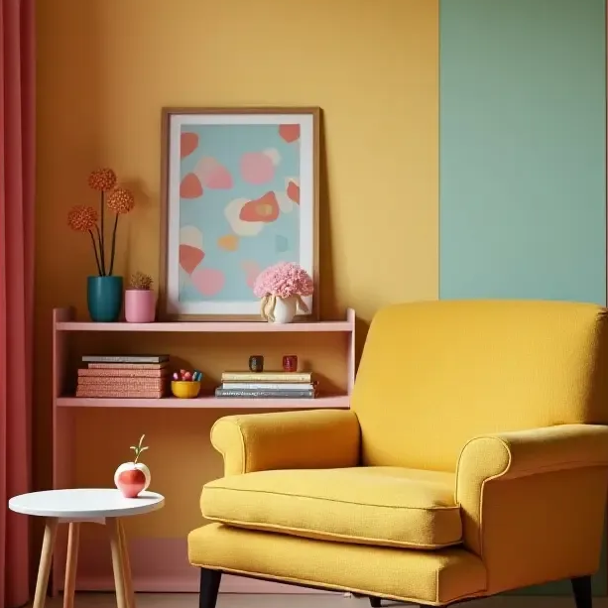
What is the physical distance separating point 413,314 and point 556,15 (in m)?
1.13

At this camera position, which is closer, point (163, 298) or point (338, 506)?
point (338, 506)

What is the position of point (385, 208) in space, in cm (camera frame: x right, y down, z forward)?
(27, -32, 398)

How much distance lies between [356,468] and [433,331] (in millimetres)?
502

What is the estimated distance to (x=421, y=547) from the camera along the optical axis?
9.26 ft

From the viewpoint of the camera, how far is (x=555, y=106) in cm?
393

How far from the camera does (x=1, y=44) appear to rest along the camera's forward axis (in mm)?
3597

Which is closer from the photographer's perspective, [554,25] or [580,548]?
[580,548]

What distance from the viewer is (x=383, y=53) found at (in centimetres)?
397

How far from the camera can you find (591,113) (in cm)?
392

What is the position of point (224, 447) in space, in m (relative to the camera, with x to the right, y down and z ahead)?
(-0.22, 0.39, 3.31)

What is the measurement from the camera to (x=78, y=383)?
3816 mm

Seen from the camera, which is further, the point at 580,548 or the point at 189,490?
the point at 189,490

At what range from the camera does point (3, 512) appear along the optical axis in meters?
3.52

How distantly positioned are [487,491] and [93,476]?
1.65 meters

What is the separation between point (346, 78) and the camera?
3.98m

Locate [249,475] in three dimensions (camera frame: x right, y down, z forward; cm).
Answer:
(-14, 45, 318)

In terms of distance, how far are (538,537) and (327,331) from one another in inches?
47.6

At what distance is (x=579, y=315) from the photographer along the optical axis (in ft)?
10.9

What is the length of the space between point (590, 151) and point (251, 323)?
4.10ft

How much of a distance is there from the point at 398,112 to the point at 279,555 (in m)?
1.62
